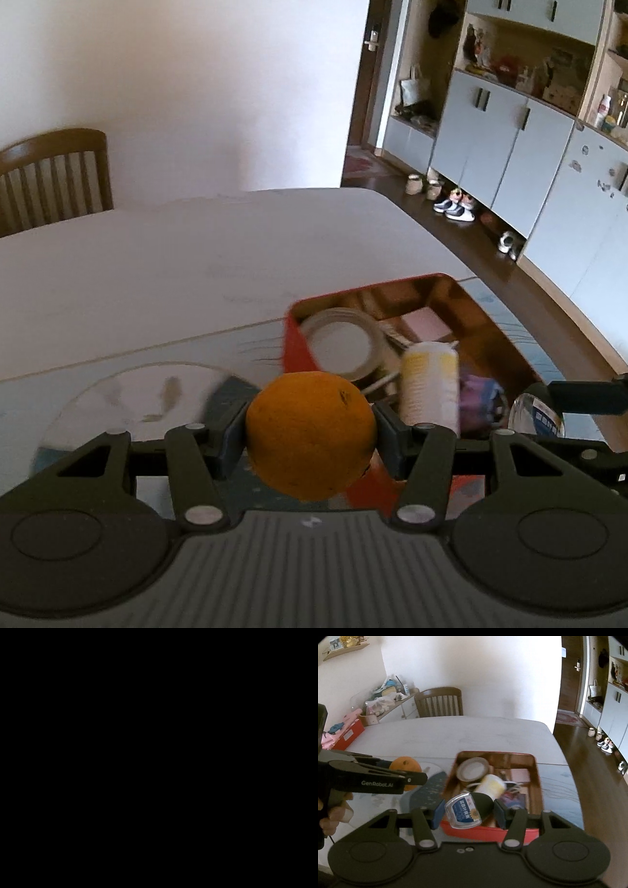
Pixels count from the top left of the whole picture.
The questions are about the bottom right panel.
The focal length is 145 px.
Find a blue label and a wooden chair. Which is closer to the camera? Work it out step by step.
Blue label: at (465, 812), depth ~ 13.5 cm
Wooden chair: at (440, 701), depth ~ 118.0 cm
Comparison: 13.5 < 118.0
Closer to the camera: blue label
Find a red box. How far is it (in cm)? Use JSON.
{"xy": [349, 734], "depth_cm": 62.8}
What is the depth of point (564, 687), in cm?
195.8
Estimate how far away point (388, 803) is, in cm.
32.5
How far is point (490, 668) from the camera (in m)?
0.943
